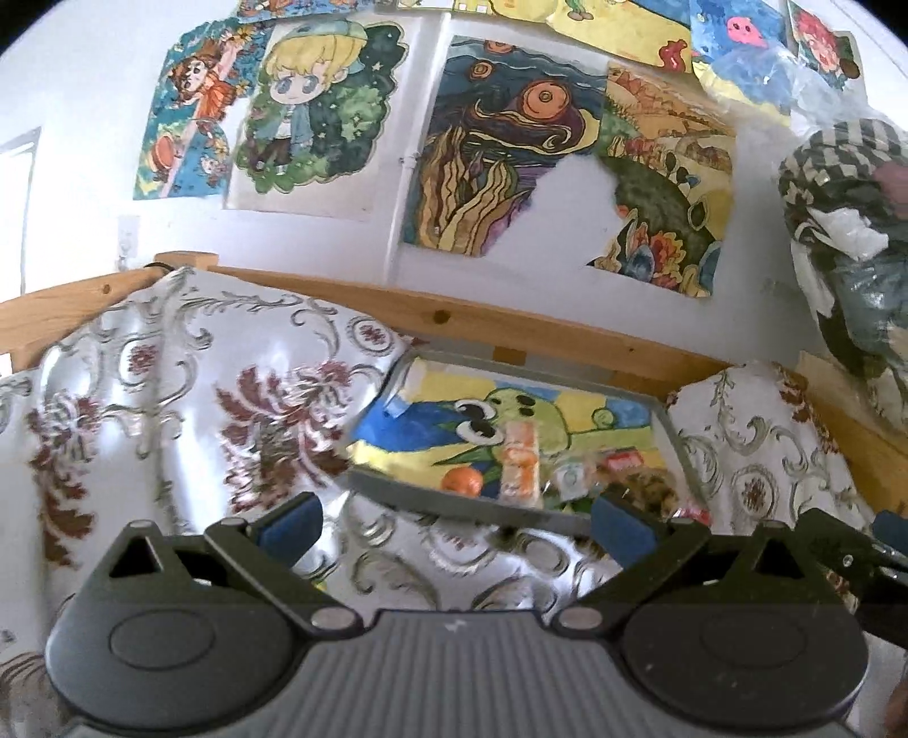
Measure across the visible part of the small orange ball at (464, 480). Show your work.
Real span ≈ 3.4 cm
Edges: (445, 475), (482, 485)
Span in the image = sqrt((482 - 445)^2 + (485 - 475)^2) = 38 px
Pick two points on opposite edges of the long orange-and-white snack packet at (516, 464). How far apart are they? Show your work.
Real span ≈ 3.6 cm
Edges: (502, 464), (539, 464)
Span in the image = 539 - 502 = 37 px
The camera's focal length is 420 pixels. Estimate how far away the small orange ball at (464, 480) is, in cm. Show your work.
Depth = focal length * real span / span in the image = 420 * 3.4 / 38 = 37.6 cm
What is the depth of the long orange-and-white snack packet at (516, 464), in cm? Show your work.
Depth = focal length * real span / span in the image = 420 * 3.6 / 37 = 40.9 cm
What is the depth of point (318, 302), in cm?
49.0
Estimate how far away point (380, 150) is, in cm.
55.4
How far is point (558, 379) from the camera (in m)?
0.56
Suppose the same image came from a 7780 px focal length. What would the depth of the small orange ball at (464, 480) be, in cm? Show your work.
Depth = focal length * real span / span in the image = 7780 * 3.4 / 38 = 696.1 cm
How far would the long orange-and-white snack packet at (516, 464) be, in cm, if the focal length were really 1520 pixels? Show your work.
Depth = focal length * real span / span in the image = 1520 * 3.6 / 37 = 147.9 cm
